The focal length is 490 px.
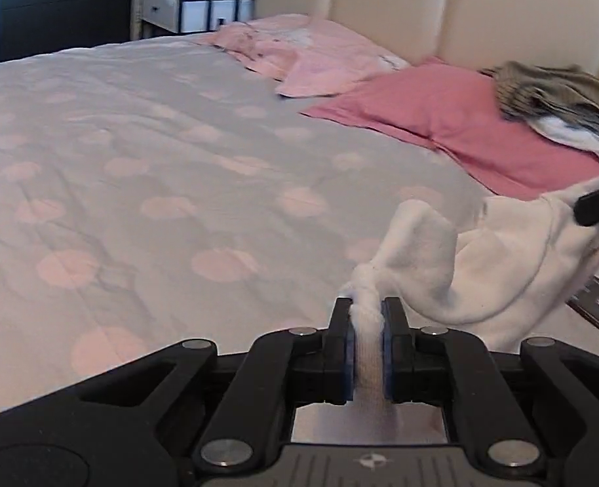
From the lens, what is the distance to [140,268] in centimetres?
54.2

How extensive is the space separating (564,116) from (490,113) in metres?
0.154

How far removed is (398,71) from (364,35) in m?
0.464

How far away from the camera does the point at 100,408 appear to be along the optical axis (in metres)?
0.071

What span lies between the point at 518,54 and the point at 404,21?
0.384 m

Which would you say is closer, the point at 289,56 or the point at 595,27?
the point at 595,27

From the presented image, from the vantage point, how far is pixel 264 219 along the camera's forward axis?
0.649m

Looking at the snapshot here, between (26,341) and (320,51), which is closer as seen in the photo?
(26,341)

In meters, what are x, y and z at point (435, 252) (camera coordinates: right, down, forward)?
(0.051, 0.004, 0.178)

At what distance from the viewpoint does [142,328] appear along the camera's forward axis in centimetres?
46.0

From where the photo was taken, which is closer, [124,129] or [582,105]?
[582,105]

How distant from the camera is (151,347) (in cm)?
44.1

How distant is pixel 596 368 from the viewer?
0.253 feet

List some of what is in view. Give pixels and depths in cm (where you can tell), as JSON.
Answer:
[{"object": "spotted bed", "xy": [107, 162], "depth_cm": 75.7}, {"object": "white sock", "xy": [494, 274]}]

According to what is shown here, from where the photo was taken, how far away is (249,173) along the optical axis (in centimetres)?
76.1

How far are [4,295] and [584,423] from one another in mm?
550

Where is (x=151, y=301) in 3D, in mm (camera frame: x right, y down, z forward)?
(-156, 62, 495)

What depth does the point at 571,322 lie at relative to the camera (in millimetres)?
499
